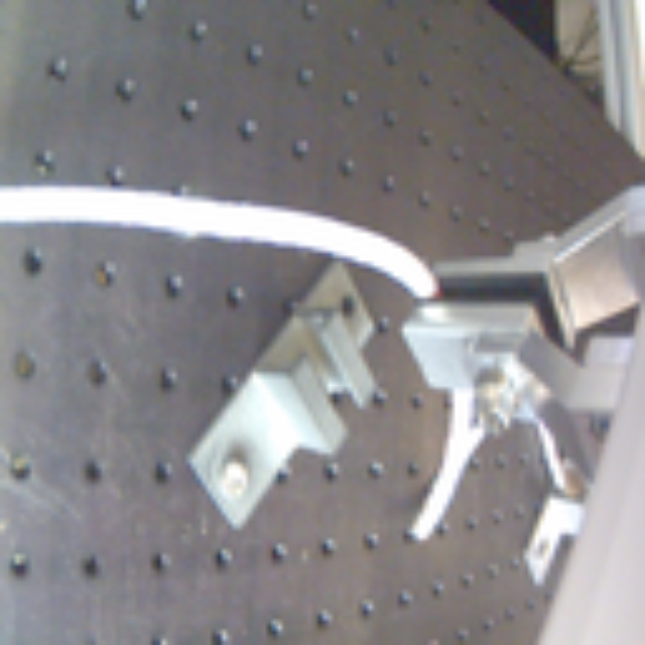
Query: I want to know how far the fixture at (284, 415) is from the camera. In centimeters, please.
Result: approx. 20.4 centimeters
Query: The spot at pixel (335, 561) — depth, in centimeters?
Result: approx. 22.3 centimeters
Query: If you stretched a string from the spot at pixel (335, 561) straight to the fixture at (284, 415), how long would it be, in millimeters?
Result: approx. 59 millimeters
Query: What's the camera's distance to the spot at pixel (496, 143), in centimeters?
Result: approx. 30.0 centimeters
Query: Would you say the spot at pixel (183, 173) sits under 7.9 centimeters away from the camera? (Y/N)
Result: N
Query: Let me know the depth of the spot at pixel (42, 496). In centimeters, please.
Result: approx. 15.4 centimeters
